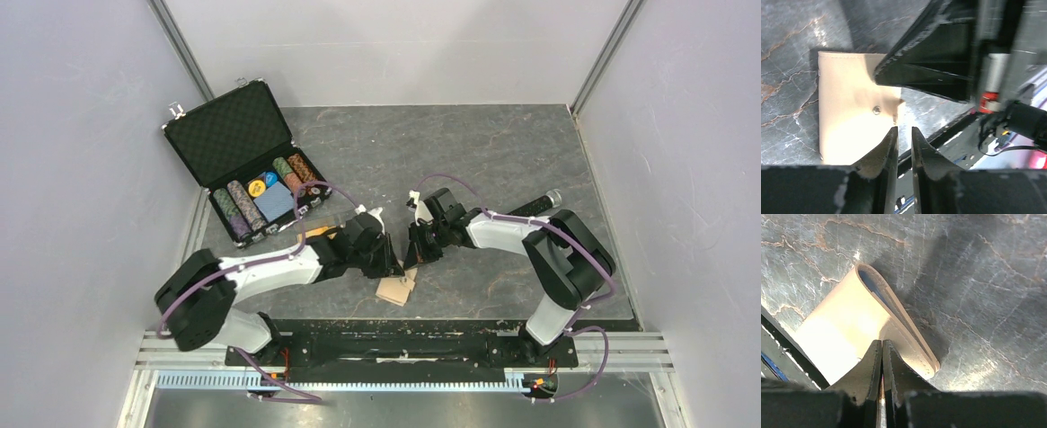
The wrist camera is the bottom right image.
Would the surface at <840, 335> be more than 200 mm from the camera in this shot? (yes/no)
no
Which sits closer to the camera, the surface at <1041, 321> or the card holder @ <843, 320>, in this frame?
surface at <1041, 321>
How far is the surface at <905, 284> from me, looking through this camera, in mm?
140
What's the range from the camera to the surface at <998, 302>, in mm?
115
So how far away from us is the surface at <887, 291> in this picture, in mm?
144
